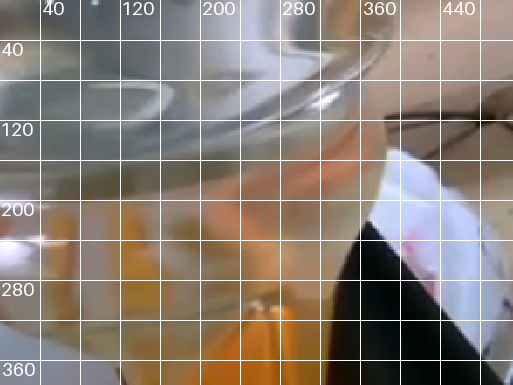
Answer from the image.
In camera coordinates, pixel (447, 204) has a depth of 56.8 cm.
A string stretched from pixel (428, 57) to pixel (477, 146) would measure 11.4 cm.
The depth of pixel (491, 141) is 72.5 cm.
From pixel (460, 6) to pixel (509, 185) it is 17.8 cm.
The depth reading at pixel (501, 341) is 53.3 cm.
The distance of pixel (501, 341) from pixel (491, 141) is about 23.7 cm.
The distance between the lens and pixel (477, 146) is 73.8 cm.
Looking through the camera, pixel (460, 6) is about 75.6 cm away.
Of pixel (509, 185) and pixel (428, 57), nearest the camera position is pixel (509, 185).
